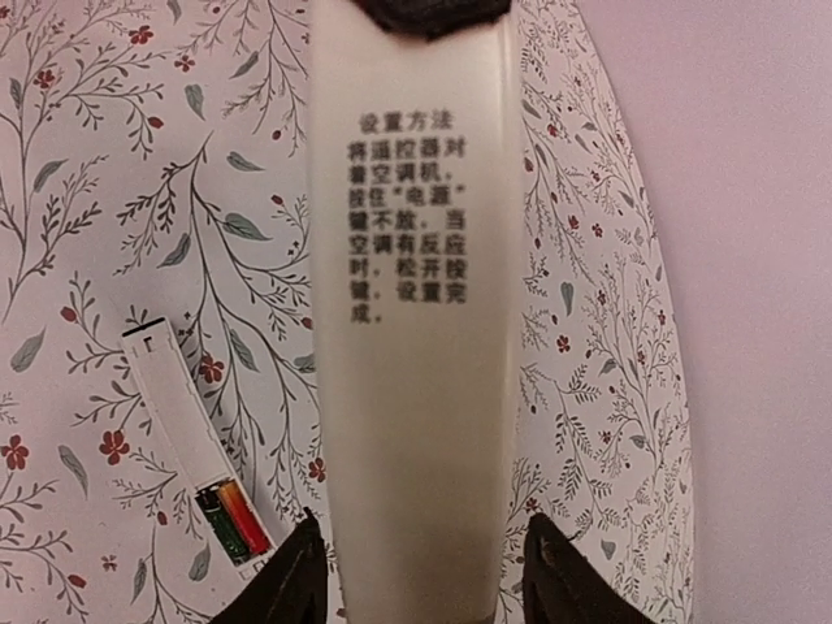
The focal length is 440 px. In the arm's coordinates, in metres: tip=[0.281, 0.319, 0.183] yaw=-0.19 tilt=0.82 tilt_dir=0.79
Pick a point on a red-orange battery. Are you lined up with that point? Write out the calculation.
Red-orange battery: at (229, 493)
Where the gripper would land if it went straight down: (269, 454)
Offset right in the image ≈ -0.027 m
Offset up in the image ≈ -0.018 m
Image right, in the arm's axes = (cos(yaw), sin(yaw)) = (cos(-0.19), sin(-0.19)) = (0.982, -0.189)
Image up, in the arm's axes = (-sin(yaw), cos(yaw)) = (0.189, 0.982)
Move = offset right × image right + offset up × image up = -0.027 × (0.982, -0.189) + (-0.018) × (0.189, 0.982) = (-0.030, -0.013) m
Goal = tip + move = (0.281, 0.319) + (-0.030, -0.013) = (0.251, 0.306) m
Distance to move = √((-0.030)² + (-0.013)²) = 0.033 m
Lined up (within 0.02 m)? 0.033 ≥ 0.02, so no
